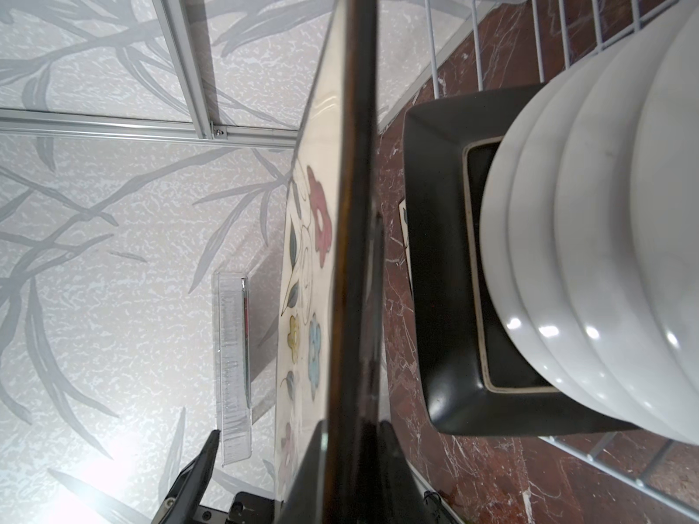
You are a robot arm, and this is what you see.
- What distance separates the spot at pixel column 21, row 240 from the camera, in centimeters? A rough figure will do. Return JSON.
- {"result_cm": 58}
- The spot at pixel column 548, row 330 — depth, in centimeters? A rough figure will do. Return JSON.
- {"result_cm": 15}
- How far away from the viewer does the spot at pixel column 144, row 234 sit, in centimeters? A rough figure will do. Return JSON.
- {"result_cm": 65}
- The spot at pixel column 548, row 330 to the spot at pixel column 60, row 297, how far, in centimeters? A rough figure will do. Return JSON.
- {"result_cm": 81}
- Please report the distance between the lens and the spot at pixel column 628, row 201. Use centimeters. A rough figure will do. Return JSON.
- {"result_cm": 11}
